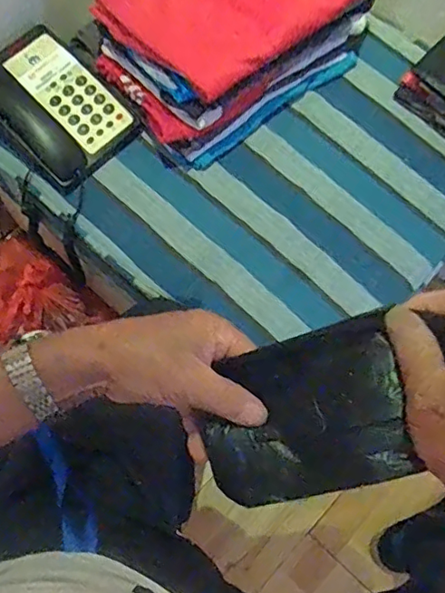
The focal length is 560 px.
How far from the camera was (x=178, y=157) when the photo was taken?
779mm

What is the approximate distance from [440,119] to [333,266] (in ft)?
0.889

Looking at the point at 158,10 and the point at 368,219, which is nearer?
the point at 158,10

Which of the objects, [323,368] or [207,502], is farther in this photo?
[207,502]

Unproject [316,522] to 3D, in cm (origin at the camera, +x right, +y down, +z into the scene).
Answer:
(17.3, 41.7, 98.7)

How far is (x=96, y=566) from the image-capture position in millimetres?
383

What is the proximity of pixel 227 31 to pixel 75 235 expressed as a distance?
12.21 inches

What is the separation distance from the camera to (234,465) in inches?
15.62

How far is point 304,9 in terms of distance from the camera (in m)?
0.729

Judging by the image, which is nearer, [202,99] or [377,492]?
[202,99]

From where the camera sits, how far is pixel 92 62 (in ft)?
2.607

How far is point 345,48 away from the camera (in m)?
0.839

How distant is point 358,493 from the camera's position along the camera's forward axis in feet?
3.295

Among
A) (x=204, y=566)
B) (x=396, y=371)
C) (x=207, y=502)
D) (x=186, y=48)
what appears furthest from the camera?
(x=207, y=502)

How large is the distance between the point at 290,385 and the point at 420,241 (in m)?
0.477

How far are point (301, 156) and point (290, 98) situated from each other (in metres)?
0.083

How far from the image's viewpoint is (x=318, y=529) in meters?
0.984

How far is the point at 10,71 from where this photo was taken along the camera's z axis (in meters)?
0.769

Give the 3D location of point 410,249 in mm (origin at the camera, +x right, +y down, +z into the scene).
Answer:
(256, -61, 788)

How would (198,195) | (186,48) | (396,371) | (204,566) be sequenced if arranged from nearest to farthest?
1. (396,371)
2. (204,566)
3. (186,48)
4. (198,195)

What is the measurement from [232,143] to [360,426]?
530 mm

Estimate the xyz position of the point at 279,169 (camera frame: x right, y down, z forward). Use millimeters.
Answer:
(79, -175, 814)

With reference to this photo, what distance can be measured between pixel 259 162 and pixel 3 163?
354 mm
